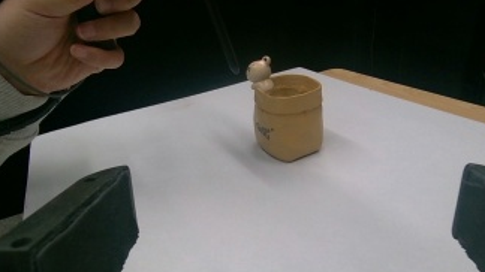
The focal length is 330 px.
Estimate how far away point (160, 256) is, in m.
0.26
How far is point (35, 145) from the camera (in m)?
0.46
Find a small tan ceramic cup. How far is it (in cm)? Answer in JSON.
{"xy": [289, 115], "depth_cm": 33.4}
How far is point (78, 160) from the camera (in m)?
0.41
